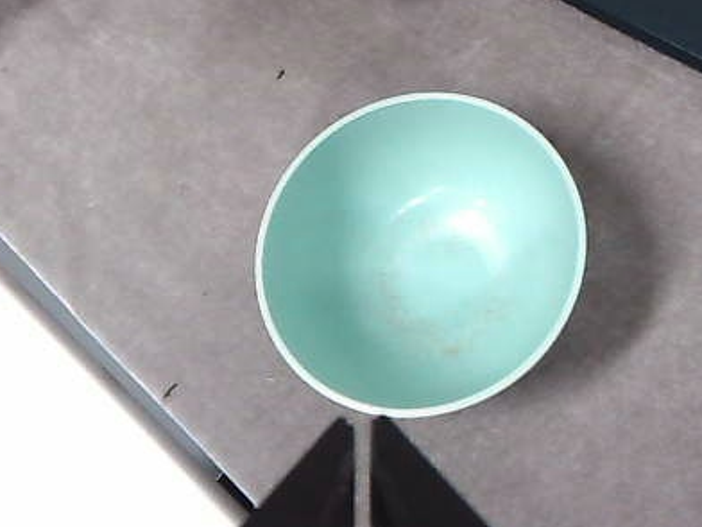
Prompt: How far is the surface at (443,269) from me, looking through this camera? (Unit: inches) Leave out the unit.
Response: 13

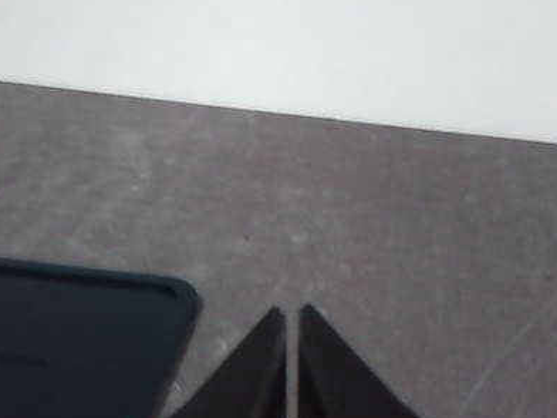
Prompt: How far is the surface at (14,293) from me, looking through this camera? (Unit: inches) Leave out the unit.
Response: 16

